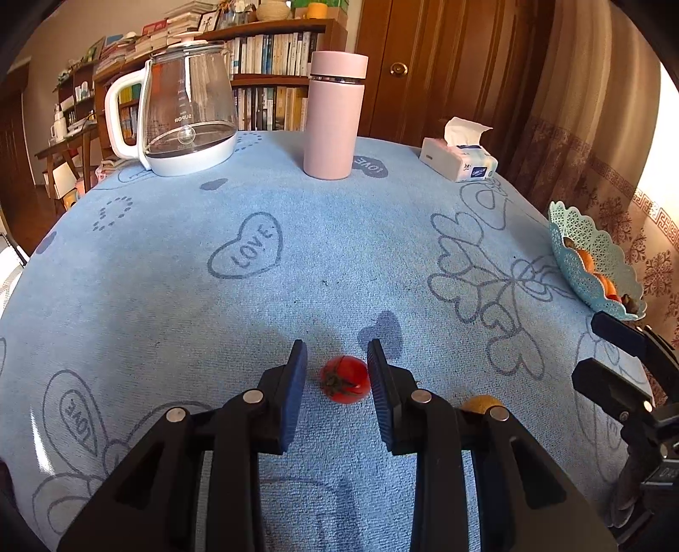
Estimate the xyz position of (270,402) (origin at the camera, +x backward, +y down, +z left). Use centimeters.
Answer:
(-7.9, 4.1, 2.2)

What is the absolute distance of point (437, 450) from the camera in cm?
5.5

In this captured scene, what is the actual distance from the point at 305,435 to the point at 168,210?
9.73 inches

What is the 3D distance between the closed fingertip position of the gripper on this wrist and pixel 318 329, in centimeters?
3.4

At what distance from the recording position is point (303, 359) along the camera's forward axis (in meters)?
0.113

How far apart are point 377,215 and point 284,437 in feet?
0.753

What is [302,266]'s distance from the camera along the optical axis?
198mm

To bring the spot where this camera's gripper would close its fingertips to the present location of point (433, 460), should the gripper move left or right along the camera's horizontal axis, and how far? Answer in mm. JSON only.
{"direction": "right", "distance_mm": 25}

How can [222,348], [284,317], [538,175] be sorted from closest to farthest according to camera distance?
[222,348] → [284,317] → [538,175]

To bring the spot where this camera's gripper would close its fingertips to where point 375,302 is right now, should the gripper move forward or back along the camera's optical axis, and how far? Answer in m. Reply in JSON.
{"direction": "forward", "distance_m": 0.054}

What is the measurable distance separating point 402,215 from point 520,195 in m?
0.340

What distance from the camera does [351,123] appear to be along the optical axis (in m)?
0.268

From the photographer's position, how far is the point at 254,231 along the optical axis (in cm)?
21.9

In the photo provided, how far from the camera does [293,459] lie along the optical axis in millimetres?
106

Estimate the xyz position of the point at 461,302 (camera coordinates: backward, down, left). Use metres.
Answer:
(-0.194, 0.018, -0.100)

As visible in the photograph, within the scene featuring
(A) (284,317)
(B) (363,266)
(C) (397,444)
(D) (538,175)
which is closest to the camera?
(C) (397,444)

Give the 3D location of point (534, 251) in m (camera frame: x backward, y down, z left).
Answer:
(-0.270, -0.037, -0.260)

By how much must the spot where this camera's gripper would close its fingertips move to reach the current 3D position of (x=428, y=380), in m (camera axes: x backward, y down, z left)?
(-0.014, 0.026, -0.056)

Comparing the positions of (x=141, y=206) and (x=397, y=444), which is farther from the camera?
(x=141, y=206)

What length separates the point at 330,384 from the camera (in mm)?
123

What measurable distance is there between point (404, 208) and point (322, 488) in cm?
26.9

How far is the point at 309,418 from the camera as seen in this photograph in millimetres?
123

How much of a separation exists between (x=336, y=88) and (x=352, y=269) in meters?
0.200

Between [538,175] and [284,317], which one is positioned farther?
[538,175]

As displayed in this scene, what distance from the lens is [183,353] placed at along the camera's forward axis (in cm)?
13.4

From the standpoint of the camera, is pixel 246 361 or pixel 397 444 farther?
pixel 246 361

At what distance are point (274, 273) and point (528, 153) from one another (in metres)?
1.056
